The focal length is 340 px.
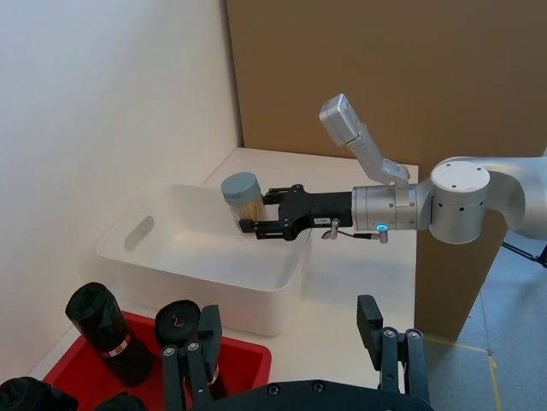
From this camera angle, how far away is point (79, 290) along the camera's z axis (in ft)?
1.180

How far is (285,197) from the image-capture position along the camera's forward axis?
470 mm

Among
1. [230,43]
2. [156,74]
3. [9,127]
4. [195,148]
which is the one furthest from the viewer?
[230,43]

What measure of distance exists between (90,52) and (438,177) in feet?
1.639

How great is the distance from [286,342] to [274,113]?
591mm

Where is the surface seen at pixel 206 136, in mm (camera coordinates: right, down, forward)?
(-166, -155, 818)

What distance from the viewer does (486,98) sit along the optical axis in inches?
27.36

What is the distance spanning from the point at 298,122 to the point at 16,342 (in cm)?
70.5

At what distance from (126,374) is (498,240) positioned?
892mm

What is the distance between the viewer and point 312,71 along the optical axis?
790 millimetres

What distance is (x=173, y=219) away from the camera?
645mm

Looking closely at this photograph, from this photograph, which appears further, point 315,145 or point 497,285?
point 497,285

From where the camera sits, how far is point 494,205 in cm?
38.6

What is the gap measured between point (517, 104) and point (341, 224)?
1.753ft

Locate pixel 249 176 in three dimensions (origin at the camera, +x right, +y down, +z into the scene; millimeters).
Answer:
(-33, -32, 452)

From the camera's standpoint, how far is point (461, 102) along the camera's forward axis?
71.5cm

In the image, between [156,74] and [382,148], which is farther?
[382,148]

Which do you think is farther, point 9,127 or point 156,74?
point 156,74

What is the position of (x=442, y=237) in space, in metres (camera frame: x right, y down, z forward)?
(0.197, 0.043, 0.395)

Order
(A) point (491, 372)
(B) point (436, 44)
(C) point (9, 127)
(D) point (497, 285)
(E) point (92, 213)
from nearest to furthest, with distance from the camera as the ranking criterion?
1. (C) point (9, 127)
2. (E) point (92, 213)
3. (B) point (436, 44)
4. (A) point (491, 372)
5. (D) point (497, 285)

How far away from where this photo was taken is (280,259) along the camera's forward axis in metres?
0.600

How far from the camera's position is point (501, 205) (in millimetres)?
381

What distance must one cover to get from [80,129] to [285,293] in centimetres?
37.3
